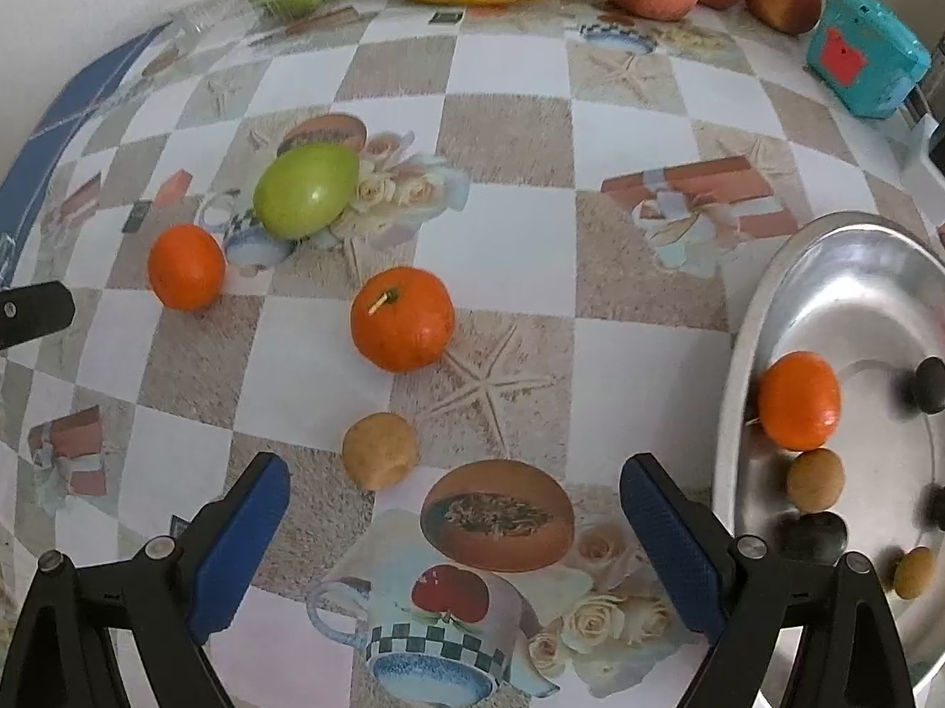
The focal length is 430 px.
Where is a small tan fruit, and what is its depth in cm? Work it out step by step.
Pixel: (378, 450)
Endpoints: (366, 417), (395, 484)
Size in pixels = sqrt((395 - 366)^2 + (484 - 417)^2) = 73 px
Actual size ≈ 2.4 cm
Depth = focal length * actual size / size in pixels = 430 * 2.4 / 73 = 14.1 cm
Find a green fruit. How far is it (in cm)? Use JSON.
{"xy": [306, 190], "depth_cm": 16.4}
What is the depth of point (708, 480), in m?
0.13
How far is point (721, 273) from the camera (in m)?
0.16
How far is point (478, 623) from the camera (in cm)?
12.8
